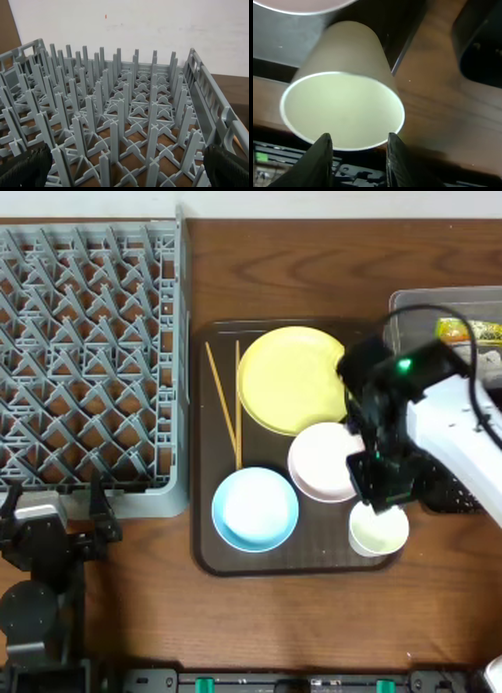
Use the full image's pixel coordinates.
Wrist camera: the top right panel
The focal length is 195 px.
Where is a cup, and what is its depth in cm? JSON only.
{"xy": [343, 101], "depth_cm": 17.2}
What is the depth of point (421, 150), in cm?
30.6
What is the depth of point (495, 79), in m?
0.163
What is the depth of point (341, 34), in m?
0.144
